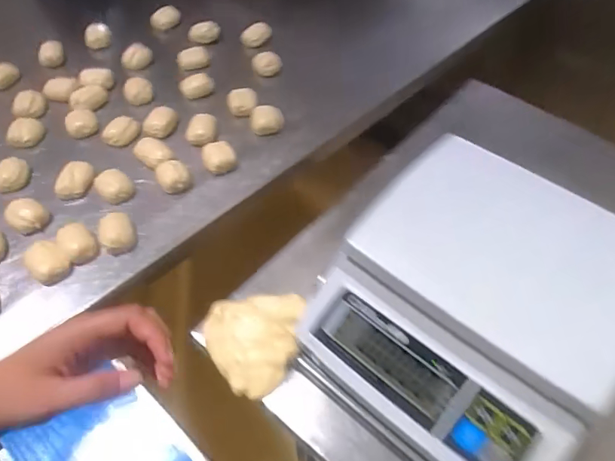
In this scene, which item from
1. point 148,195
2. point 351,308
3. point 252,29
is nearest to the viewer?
point 351,308

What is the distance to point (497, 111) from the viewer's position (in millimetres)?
659

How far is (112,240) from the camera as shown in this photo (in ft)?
2.138

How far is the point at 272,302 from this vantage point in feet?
1.660

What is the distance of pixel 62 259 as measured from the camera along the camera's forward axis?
0.612 m

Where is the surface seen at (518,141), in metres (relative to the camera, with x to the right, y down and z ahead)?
(0.297, -0.124, 0.655)

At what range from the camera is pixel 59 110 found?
853 millimetres

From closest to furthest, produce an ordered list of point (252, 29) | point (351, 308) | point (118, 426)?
1. point (351, 308)
2. point (118, 426)
3. point (252, 29)

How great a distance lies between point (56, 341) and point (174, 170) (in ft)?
1.475

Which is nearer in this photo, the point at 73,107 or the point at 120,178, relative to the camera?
the point at 120,178

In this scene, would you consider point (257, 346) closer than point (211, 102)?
Yes

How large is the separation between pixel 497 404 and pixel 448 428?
4.6 centimetres

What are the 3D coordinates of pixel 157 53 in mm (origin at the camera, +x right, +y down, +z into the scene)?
(-344, -404, 1066)

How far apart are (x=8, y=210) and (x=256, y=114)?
40.1 cm

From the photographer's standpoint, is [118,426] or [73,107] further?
[73,107]

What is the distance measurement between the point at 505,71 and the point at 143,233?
0.999m

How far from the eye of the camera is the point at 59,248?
2.043 feet

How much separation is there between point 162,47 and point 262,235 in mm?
596

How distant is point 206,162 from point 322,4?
0.730 m

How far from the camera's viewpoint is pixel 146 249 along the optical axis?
0.650 metres

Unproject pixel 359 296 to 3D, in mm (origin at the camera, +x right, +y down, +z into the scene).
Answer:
(47, 60, 425)

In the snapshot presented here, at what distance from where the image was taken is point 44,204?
70.3 centimetres

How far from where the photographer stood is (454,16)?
1.153m
